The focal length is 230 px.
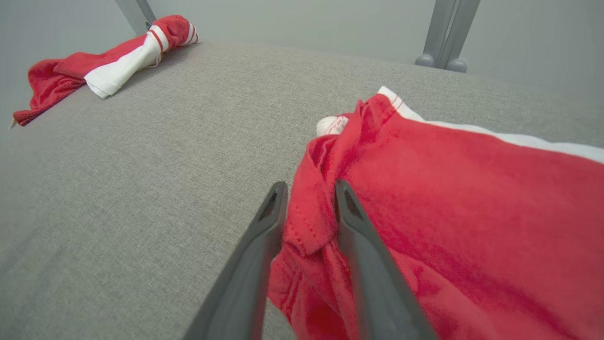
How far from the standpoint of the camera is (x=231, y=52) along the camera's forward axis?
35.2cm

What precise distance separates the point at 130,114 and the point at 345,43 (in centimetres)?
51.8

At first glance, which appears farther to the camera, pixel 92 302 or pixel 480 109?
pixel 480 109

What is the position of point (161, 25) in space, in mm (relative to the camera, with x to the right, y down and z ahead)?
(-204, -208, 328)

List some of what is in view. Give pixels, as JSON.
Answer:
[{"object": "shorts", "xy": [448, 188]}]

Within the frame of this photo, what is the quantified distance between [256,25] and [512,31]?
2.029 feet

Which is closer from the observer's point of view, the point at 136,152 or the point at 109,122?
the point at 136,152

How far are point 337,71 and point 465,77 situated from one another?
0.14 m

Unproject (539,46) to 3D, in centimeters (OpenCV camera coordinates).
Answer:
(44.2, -22.9, 41.0)

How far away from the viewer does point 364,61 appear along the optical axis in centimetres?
29.9

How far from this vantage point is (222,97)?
26.7 centimetres

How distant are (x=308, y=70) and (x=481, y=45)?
0.41 metres

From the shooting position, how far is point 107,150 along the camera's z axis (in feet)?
0.79

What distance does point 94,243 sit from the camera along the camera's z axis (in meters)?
0.18

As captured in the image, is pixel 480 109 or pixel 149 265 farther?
pixel 480 109

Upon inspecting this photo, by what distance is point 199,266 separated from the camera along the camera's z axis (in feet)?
0.51

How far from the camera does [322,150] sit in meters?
0.12

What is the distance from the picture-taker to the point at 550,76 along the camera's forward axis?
17.03 inches
